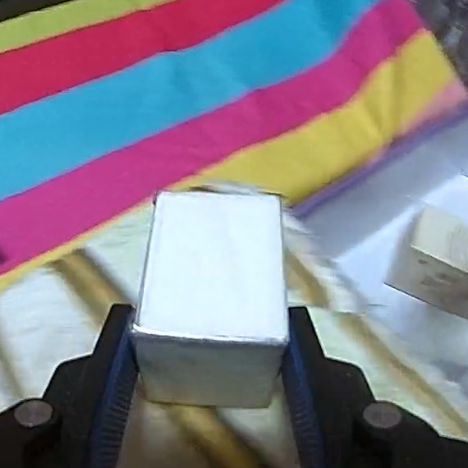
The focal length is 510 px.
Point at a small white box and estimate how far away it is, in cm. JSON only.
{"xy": [213, 314], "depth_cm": 10.7}
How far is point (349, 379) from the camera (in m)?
0.09
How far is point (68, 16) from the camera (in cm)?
37.3
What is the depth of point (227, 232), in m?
0.12
